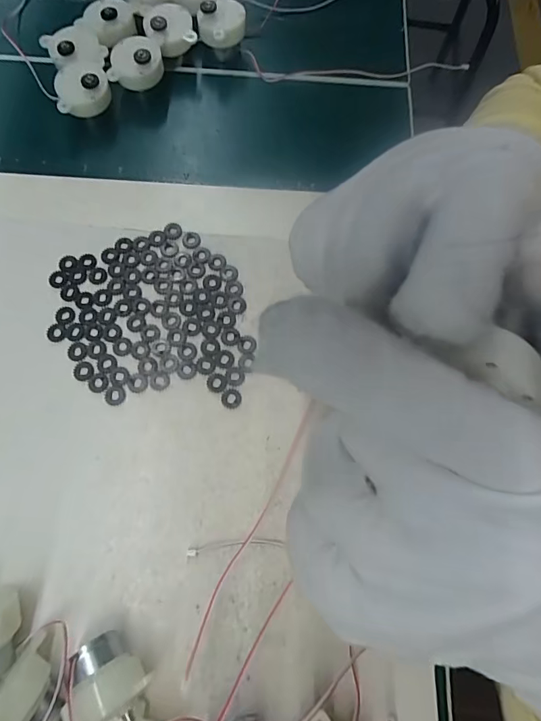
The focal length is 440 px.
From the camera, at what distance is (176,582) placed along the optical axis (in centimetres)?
20.8

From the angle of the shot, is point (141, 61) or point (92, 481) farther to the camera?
point (141, 61)

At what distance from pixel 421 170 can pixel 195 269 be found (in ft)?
0.47

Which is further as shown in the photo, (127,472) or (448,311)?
(127,472)

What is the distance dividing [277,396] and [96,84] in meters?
0.21

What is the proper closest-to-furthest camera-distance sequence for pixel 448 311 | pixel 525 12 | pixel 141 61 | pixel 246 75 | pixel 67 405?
1. pixel 448 311
2. pixel 67 405
3. pixel 141 61
4. pixel 246 75
5. pixel 525 12

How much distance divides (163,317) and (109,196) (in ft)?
0.29

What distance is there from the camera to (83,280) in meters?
0.24

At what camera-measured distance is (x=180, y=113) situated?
0.28 m

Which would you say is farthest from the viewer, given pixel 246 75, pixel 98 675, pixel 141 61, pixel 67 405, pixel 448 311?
pixel 246 75

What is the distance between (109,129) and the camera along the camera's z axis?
27.4 cm

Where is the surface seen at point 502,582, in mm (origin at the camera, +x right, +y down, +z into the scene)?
(54, 51, 113)

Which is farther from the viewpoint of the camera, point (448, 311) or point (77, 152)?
point (77, 152)

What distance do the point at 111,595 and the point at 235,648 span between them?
6.0 cm

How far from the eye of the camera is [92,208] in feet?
0.82

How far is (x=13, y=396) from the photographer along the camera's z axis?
0.22m

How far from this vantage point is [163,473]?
0.22 meters

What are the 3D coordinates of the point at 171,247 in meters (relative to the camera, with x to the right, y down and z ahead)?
(-0.059, -0.068, 0.249)

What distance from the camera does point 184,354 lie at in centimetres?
23.5

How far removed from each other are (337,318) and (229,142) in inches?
8.92

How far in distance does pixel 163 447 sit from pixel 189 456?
1.4 cm

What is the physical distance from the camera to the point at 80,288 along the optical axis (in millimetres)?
238

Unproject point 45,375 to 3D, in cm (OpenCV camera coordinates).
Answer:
(-12.1, 0.7, 22.5)
